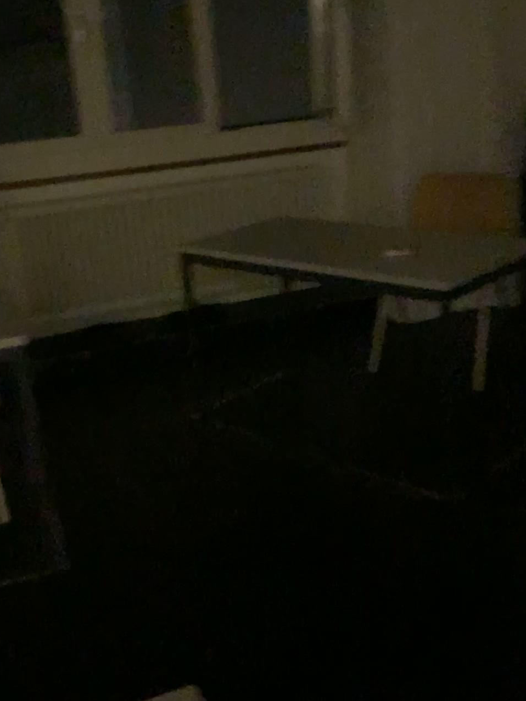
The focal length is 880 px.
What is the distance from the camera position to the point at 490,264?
2.90 meters

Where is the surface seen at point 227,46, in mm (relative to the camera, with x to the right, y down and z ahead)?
(-182, -1532, 4347)

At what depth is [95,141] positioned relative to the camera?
4.26 meters

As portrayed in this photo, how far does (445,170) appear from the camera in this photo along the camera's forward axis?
176 inches

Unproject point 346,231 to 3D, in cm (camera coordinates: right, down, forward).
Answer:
(32, -46, 340)

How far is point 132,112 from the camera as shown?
4.30 metres

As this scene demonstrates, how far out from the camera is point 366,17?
4.19 meters

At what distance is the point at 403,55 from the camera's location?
4.21m

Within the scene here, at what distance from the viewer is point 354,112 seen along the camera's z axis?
174 inches

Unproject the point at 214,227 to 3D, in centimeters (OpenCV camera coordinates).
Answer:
(-25, -62, 443)

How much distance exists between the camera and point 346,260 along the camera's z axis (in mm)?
2968

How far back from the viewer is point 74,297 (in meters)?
4.30
